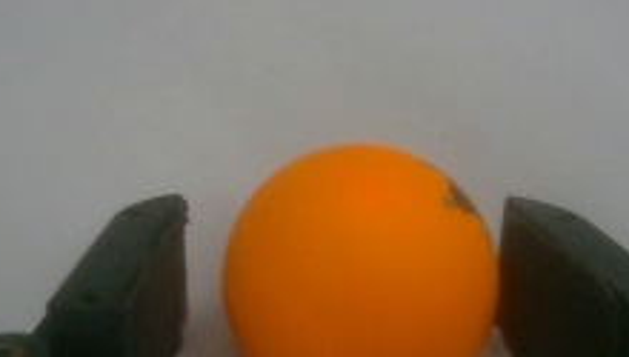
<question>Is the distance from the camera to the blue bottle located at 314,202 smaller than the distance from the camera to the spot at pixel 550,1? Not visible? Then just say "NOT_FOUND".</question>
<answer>NOT_FOUND</answer>
